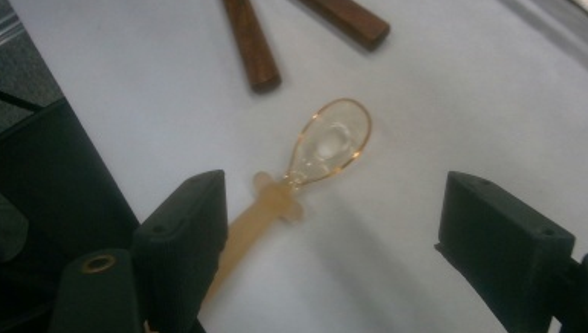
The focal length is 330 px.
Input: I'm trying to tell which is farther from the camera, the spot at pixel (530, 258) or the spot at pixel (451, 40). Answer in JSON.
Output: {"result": "spot at pixel (451, 40)"}
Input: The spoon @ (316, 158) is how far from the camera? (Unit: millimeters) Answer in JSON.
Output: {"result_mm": 160}
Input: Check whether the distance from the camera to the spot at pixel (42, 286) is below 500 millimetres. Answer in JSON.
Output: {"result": true}
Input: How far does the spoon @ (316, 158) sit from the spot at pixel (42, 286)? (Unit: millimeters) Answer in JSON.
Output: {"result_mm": 188}
